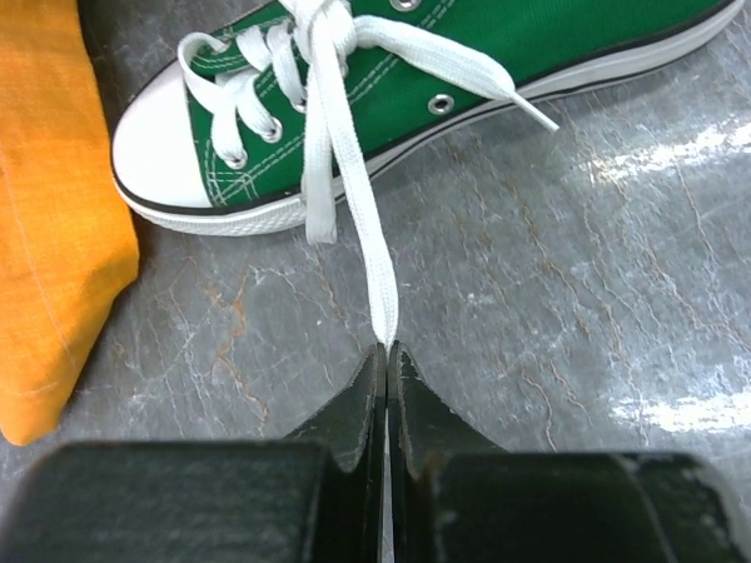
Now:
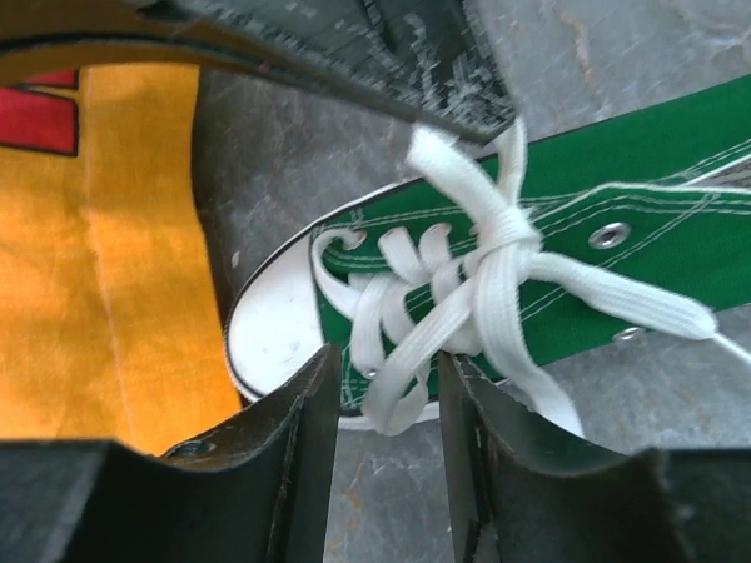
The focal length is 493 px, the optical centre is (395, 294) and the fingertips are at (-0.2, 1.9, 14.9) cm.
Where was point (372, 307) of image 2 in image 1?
[229, 96]
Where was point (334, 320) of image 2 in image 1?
[200, 117]
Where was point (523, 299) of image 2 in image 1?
[356, 69]
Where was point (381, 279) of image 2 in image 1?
[240, 74]
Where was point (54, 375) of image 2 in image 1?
out of view
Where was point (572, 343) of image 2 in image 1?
[403, 118]
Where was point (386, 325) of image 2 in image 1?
[240, 111]
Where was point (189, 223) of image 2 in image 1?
[76, 53]
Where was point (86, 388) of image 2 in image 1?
out of view
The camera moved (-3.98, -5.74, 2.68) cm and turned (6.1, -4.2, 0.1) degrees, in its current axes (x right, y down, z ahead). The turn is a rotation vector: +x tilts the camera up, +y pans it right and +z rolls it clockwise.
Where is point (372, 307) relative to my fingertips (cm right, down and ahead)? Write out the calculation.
Same point in image 1: (229, 96)
Lens distortion: small
Without the rotation = (229, 96) rotated by (-6.1, 4.2, -0.1) degrees = (273, 158)
Disparity in y = 158 - 307 = -149 px
Pixels from centre = 158 - 294 = -136 px
Depth = (focal length * move down - pixels from centre * move ahead) / disparity = (493 * (-5.74) - (-136) * 2.68) / (-149) = (-2829.82 - (-364.48)) / (-149) = -2465.34 / (-149) = 16.5 cm
Right of the camera = (x - centre x) * depth / focal length = (372 - 395) * 16.5 / 493 = -0.8 cm
Down from the camera = (y - centre y) * depth / focal length = (307 - 294) * 16.5 / 493 = 0.4 cm
From the fingertips = (right, down, depth) - fingertips = (-0.8, 0.4, 16.5) - (-0.2, 1.9, 14.9) = (-0.6, -1.5, 1.6) cm
Between the fingers? no
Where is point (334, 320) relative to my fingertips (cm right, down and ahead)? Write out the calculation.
Same point in image 1: (200, 117)
Lens distortion: small
Without the rotation = (200, 117) rotated by (-6.1, 4.2, -0.1) degrees = (246, 178)
Disparity in y = 178 - 320 = -142 px
Pixels from centre = 178 - 294 = -116 px
Depth = (focal length * move down - pixels from centre * move ahead) / disparity = (493 * (-5.74) - (-116) * 2.68) / (-142) = (-2829.82 - (-310.88)) / (-142) = -2518.94 / (-142) = 17.7 cm
Right of the camera = (x - centre x) * depth / focal length = (334 - 395) * 17.7 / 493 = -2.2 cm
Down from the camera = (y - centre y) * depth / focal length = (320 - 294) * 17.7 / 493 = 0.9 cm
From the fingertips = (right, down, depth) - fingertips = (-2.2, 0.9, 17.7) - (-0.2, 1.9, 14.9) = (-2.0, -1.0, 2.8) cm
Between the fingers? no
